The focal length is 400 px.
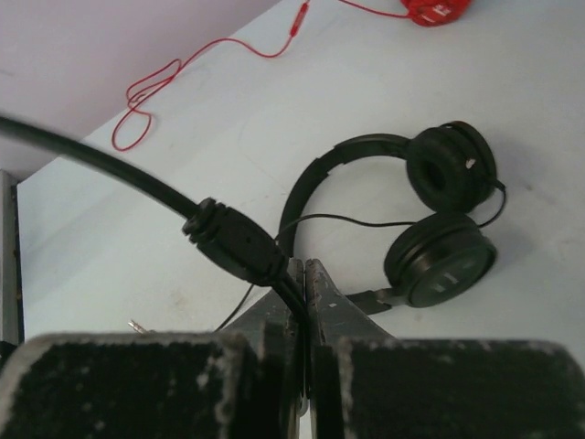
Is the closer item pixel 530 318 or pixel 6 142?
pixel 530 318

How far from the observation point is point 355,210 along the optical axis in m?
0.348

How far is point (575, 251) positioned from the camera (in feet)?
0.850

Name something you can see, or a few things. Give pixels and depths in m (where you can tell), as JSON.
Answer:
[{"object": "thick black cable", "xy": [98, 160]}, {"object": "small black headset", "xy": [443, 263], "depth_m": 0.233}]

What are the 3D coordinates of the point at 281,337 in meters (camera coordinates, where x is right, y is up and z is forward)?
(-0.002, -0.023, 0.076)

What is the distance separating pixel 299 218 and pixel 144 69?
1.592 feet

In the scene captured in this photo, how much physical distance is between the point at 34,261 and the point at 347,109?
419 mm

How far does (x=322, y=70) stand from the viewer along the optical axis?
1.605 feet

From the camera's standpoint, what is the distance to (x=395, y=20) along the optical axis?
493mm

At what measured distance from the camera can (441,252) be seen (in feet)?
0.757

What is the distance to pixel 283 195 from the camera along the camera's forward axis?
1.287 feet

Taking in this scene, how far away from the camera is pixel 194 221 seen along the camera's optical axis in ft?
0.289

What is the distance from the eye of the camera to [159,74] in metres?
0.681

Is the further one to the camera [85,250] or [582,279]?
[85,250]

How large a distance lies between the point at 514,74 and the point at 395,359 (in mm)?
422

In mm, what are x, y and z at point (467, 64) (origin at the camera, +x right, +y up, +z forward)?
(182, 161, 400)

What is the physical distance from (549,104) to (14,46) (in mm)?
695

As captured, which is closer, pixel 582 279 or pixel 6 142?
pixel 582 279
